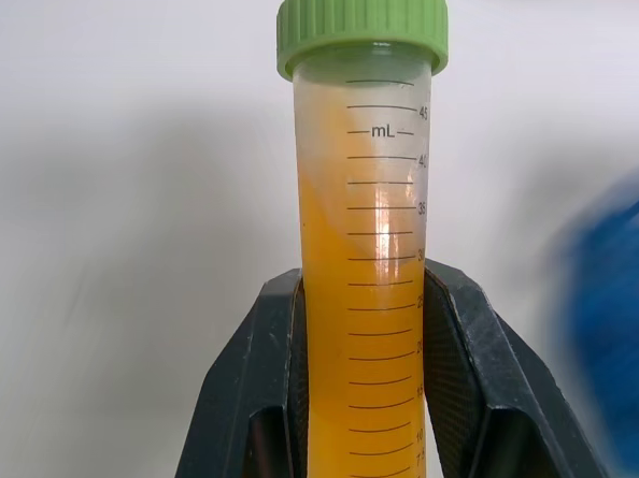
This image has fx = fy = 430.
- For this image, determine the depth of the surface at column 459, row 360. Reply in plain English.
- From the viewpoint of this photo, the surface at column 459, row 360 is 6.5 centimeters away.
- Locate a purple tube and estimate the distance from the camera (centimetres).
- I can't find the purple tube in this picture.
- Tell me the distance from the viewpoint to the surface at column 524, row 352. Reply in plain English.
- The distance from the camera to the surface at column 524, row 352 is 6.4 centimeters.
